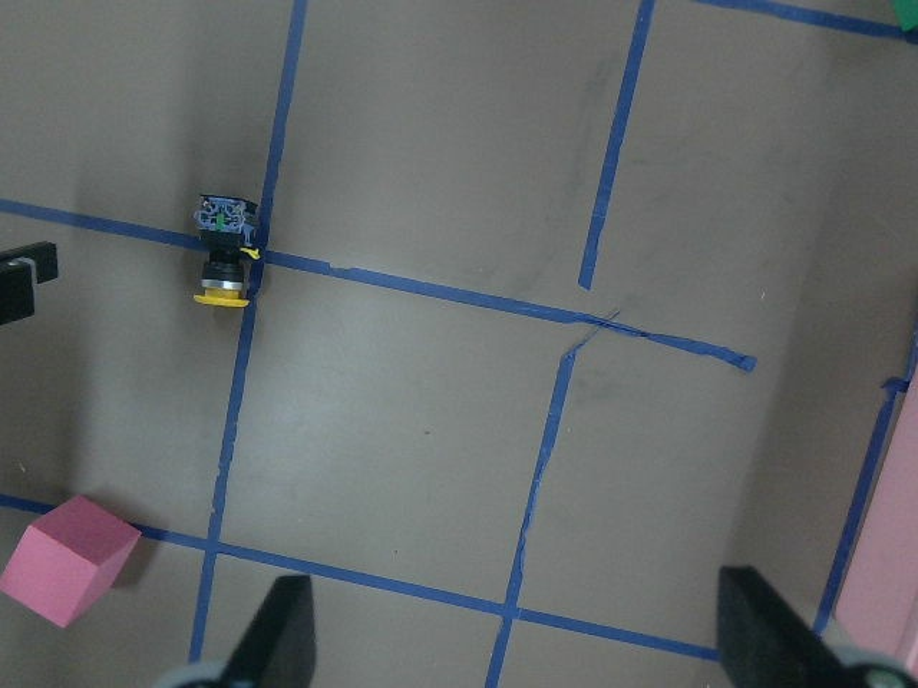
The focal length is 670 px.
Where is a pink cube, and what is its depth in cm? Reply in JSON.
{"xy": [65, 561], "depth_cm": 48.3}
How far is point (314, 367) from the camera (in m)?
0.511
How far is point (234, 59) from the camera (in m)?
0.485
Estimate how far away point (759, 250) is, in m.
0.480
